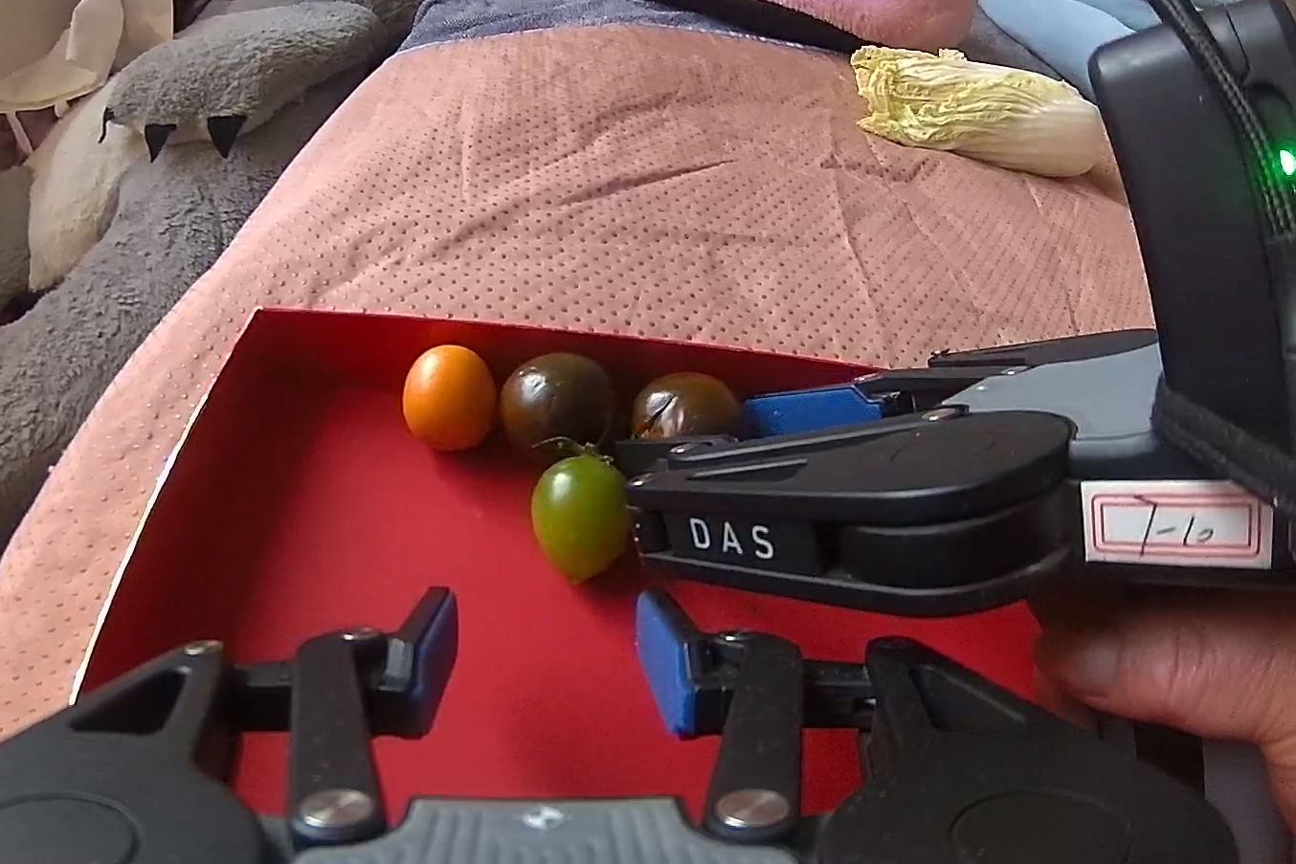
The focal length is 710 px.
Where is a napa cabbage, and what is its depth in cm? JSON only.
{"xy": [981, 111], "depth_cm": 38.9}
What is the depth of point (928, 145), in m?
0.413
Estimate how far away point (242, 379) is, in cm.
22.2
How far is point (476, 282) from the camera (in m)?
0.285
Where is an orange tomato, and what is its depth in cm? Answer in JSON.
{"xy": [450, 398], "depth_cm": 21.5}
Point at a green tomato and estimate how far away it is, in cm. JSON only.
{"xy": [579, 518], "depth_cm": 19.0}
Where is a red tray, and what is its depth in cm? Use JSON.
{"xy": [306, 589], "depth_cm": 19.6}
